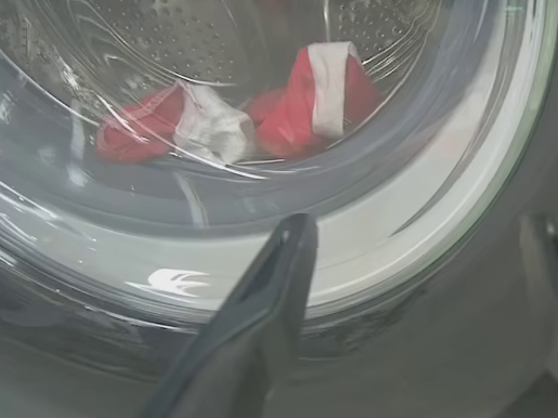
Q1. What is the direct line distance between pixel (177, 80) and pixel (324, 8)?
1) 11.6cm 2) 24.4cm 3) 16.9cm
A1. 1

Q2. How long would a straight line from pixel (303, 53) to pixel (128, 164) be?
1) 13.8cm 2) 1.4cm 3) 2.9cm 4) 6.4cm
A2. 1

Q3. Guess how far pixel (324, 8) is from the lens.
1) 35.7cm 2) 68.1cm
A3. 1

